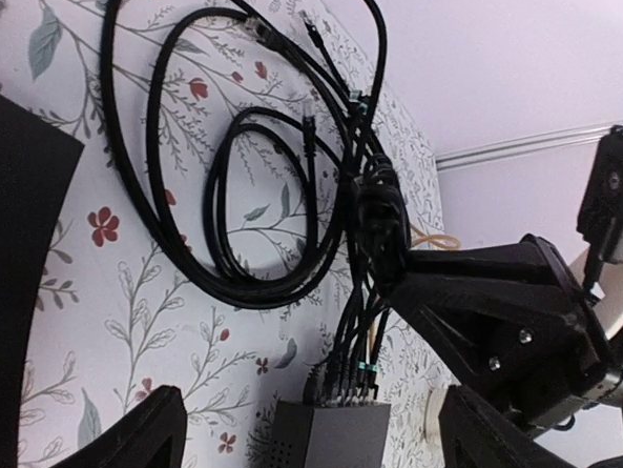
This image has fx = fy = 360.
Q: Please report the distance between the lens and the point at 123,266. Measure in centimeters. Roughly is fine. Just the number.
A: 15
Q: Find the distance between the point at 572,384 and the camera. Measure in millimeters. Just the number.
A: 119
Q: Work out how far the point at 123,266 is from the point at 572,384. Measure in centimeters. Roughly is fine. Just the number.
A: 21
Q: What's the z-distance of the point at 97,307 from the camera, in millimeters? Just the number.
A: 132
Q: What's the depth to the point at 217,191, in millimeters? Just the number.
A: 197
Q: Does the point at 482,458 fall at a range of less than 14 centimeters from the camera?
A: Yes
